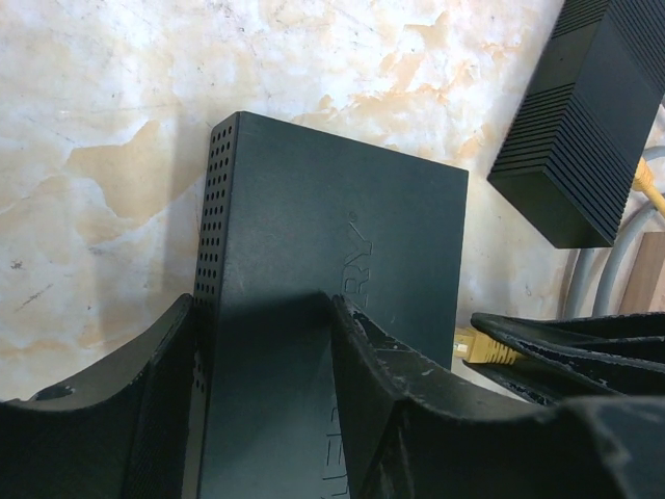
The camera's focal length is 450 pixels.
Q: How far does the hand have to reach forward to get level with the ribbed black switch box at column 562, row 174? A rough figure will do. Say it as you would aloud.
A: seventy-four millimetres
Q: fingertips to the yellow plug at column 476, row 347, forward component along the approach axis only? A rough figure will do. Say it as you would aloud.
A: eleven millimetres
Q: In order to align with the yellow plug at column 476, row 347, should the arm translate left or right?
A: right
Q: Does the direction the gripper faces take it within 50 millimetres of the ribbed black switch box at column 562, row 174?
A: no
